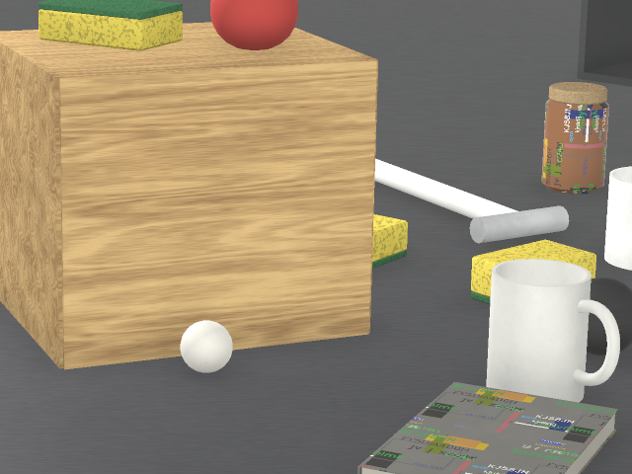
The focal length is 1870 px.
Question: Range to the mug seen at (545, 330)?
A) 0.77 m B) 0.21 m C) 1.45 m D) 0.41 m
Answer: C) 1.45 m

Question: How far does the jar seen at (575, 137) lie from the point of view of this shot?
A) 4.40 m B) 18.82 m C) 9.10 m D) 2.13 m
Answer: D) 2.13 m

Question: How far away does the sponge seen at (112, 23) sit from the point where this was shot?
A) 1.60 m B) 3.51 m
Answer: A) 1.60 m

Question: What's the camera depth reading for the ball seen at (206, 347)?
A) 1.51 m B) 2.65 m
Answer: A) 1.51 m

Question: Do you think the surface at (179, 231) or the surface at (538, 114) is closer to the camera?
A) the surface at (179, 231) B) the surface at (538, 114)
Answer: A) the surface at (179, 231)

